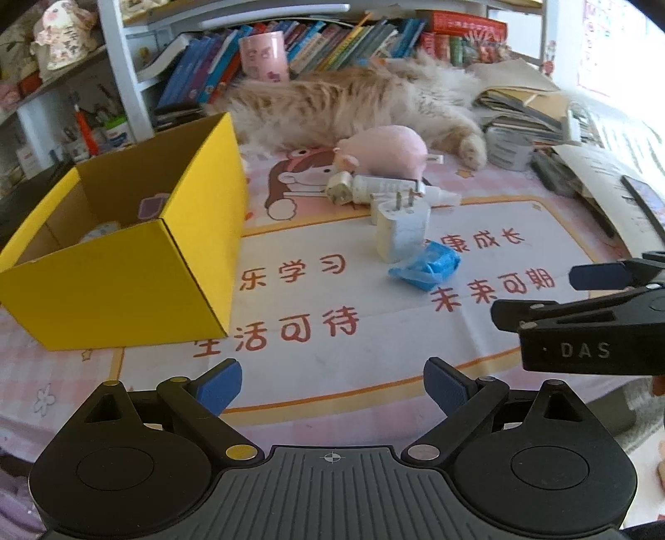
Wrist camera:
Can you tell if pixel column 146, row 235 is more than 11 centimetres away from the camera? True or false? true
Taking the yellow box at column 124, row 266 as the reference, how far behind it is pixel column 97, row 371 in depth? I need it in cm. No need to be exact. Don't use digits. five centimetres
How much larger is the depth of the pink cup at column 264, row 56 than that of the blue packet at column 426, row 266? I need it in cm. No need to be exact. Don't use digits. twenty-two centimetres
Depth check: is pixel column 148, row 364 in front of pixel column 362, row 431 from the camera's point of view? True or false? false
How far is pixel column 238, row 48 from the pink cup at column 264, row 56? I need it in cm. No need to be exact. Don't use digits. eleven centimetres
Is it the case that pixel column 238, row 48 is closer to the camera than pixel column 420, row 347? True or false? false
